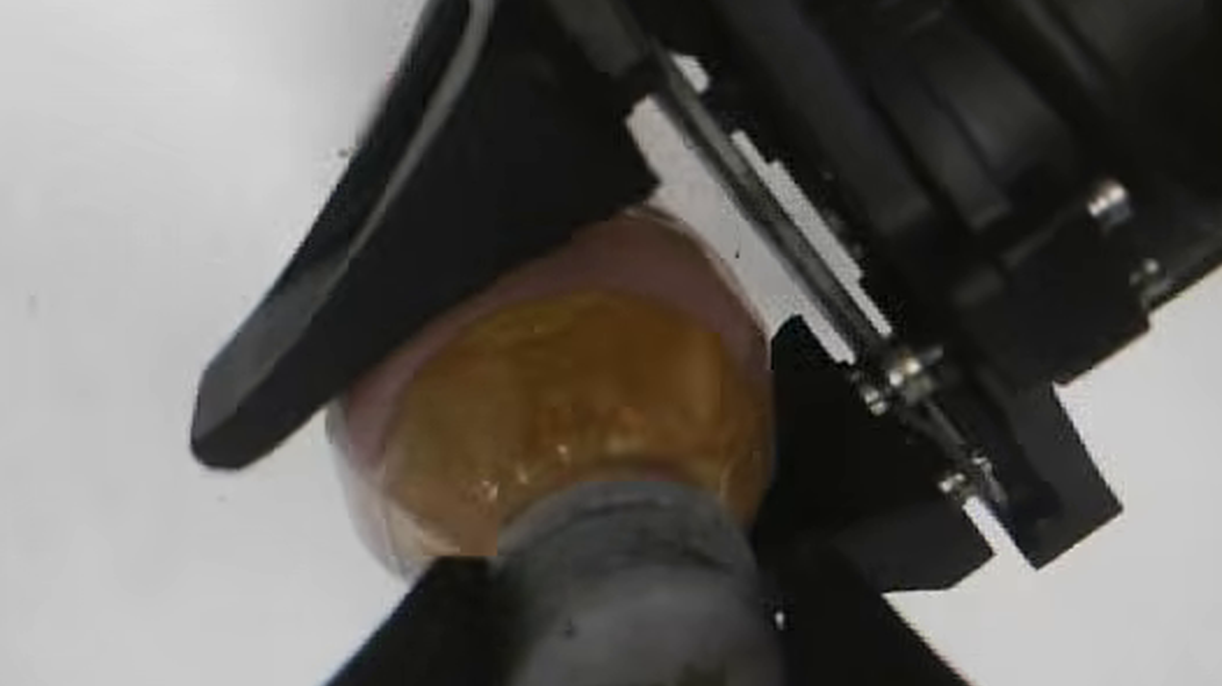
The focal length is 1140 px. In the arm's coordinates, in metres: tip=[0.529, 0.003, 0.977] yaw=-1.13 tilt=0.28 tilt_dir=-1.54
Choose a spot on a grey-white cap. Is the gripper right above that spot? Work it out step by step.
Grey-white cap: at (635, 680)
Going straight down, the gripper lands at: (640, 640)
Error right in the picture ≈ -0.004 m
Error up in the picture ≈ 0.010 m, ignoring height (the point only appears below the landing spot because of the viewpoint)
Picture right, in the arm's axes = (cos(yaw), sin(yaw)) = (cos(-1.13), sin(-1.13)) = (0.427, -0.904)
Picture up, in the arm's axes = (-sin(yaw), cos(yaw)) = (0.904, 0.427)
Move = error right × picture right + error up × picture up = -0.004 × (0.427, -0.904) + 0.010 × (0.904, 0.427) = (0.007, 0.008) m
Target = tip + move = (0.529, 0.003) + (0.007, 0.008) = (0.536, 0.011) m
Length of the move = √(0.007² + 0.008²) = 0.011 m
Lined up (within 0.02 m)? 0.011 < 0.02, so yes
